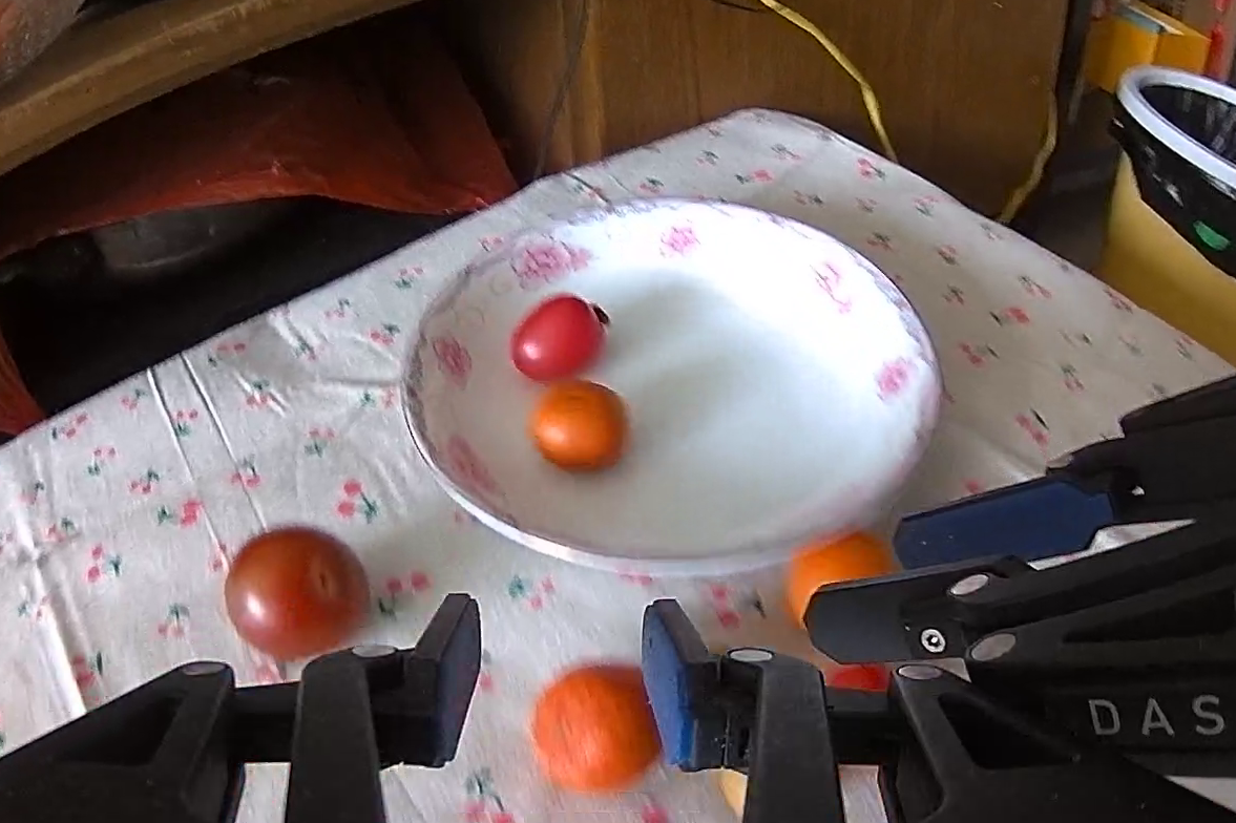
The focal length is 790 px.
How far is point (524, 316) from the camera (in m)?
0.30
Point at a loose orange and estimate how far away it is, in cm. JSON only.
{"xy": [595, 726], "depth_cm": 17.4}
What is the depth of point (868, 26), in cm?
41.4
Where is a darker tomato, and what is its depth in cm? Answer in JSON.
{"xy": [296, 593], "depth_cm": 19.9}
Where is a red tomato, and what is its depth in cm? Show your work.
Pixel: (559, 338)
Edges: (532, 381), (584, 299)
Size in pixels = sqrt((584 - 532)^2 + (381 - 299)^2) = 97 px
Physical size: about 3.4 cm
Depth = focal length * physical size / size in pixels = 790 * 3.4 / 97 = 27.7 cm
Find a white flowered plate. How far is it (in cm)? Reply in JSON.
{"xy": [769, 504], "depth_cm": 23.9}
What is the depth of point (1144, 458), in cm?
13.9
